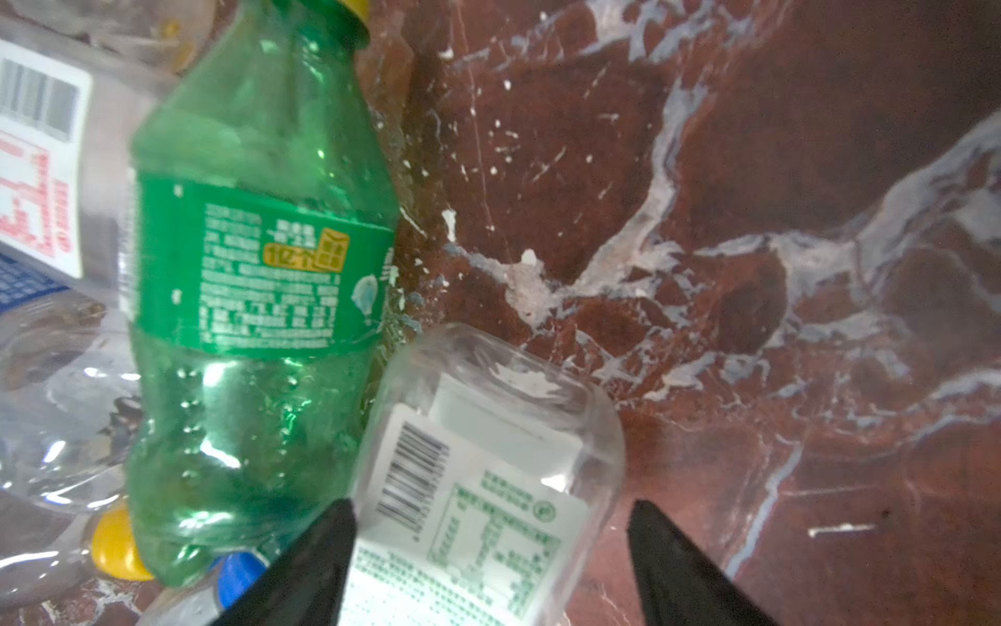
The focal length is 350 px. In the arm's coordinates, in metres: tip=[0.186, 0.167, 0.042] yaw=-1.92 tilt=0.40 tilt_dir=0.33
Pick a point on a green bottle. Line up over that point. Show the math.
Green bottle: pixel (259, 272)
Where the gripper would land: (482, 517)
Gap right in the image ≈ -0.043 m
Gap up in the image ≈ 0.062 m
Image right, in the arm's axes = (cos(yaw), sin(yaw)) = (cos(-1.92), sin(-1.92)) = (-0.342, -0.940)
Image up, in the arm's axes = (-sin(yaw), cos(yaw)) = (0.940, -0.342)
Move = gap right × image right + gap up × image up = -0.043 × (-0.342, -0.940) + 0.062 × (0.940, -0.342) = (0.073, 0.019) m
Goal = tip + move = (0.186, 0.167) + (0.073, 0.019) = (0.259, 0.186) m
Length of the move = √(0.073² + 0.019²) = 0.075 m
Lined up already (within 0.02 m)? 0.075 ≥ 0.02, so no
